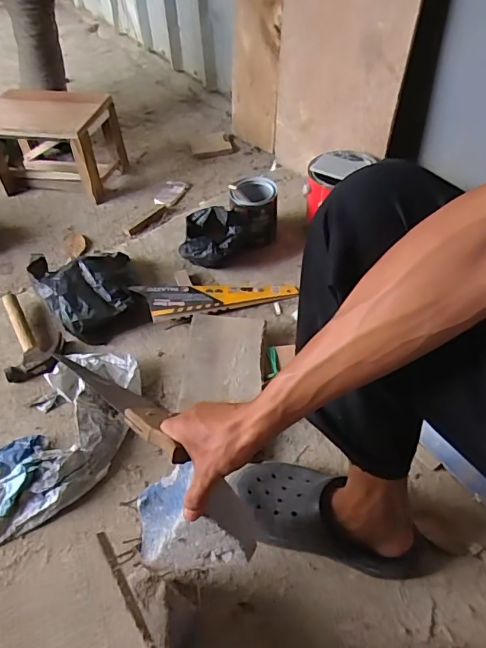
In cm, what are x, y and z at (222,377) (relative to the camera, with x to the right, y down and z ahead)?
(-3.7, 9.4, 82.9)

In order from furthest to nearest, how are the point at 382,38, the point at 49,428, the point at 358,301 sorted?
the point at 382,38
the point at 49,428
the point at 358,301

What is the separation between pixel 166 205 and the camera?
1.286 meters

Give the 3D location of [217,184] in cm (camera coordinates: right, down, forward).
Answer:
(-7.4, -40.4, 137.6)

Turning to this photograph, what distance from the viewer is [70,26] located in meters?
2.165

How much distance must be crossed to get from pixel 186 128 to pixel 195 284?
0.830 m

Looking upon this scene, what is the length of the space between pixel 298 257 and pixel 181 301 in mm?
295

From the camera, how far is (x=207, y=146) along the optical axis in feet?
5.158

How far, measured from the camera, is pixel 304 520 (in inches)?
24.79

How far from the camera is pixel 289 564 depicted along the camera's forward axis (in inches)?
26.33

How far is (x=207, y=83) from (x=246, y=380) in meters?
1.344

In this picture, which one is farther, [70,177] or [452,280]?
[70,177]

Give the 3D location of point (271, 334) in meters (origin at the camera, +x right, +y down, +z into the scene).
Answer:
(0.056, 0.021, 0.937)

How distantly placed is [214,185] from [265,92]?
0.320 metres

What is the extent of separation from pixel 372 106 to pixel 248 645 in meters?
1.090

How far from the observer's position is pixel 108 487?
2.467 feet

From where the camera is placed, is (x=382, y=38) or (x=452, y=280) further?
(x=382, y=38)

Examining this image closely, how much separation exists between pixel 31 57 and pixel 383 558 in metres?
1.479

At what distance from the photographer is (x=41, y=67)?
1.356m

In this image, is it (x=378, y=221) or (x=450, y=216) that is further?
(x=378, y=221)

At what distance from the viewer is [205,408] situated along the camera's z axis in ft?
1.541

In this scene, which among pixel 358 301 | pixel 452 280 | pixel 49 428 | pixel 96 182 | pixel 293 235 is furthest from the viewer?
pixel 96 182

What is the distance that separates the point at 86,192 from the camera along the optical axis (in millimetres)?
1344
